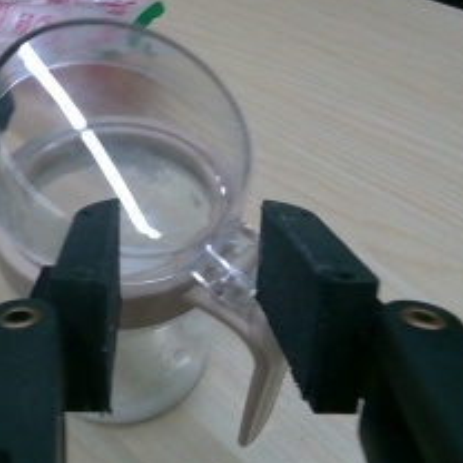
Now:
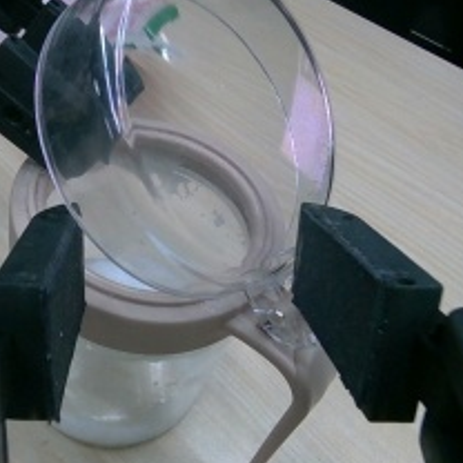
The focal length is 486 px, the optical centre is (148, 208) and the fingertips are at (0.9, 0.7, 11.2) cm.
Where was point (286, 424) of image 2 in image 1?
[255, 388]
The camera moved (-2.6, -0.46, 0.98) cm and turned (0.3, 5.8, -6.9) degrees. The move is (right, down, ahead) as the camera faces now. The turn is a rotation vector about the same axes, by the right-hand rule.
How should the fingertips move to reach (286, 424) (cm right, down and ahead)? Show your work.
Same point in image 1: (255, 388)
Lens distortion: small
Without the rotation = (255, 388) rotated by (-0.3, -5.8, 6.9) degrees = (183, 397)
Parallax in x = 183 − 286 = -103 px
Pixels from centre = 183 − 148 = 35 px
Depth = (focal length × move right − pixels from centre × move ahead) / parallax = (486 × (-2.6) − 35 × 0.98) / (-103) = (-1263.6 − 34.3) / (-103) = -1297.9 / (-103) = 12.6 cm
Right of the camera = (x − centre x) × depth / focal length = (286 − 148) × 12.6 / 486 = 3.6 cm
Down from the camera = (y − centre y) × depth / focal length = (424 − 208) × 12.6 / 486 = 5.6 cm
From the fingertips = (right, down, depth) − fingertips = (3.6, 5.6, 12.6) − (0.9, 0.7, 11.2) = (2.7, 4.9, 1.4) cm
Would the fingertips close on that exact spot? no
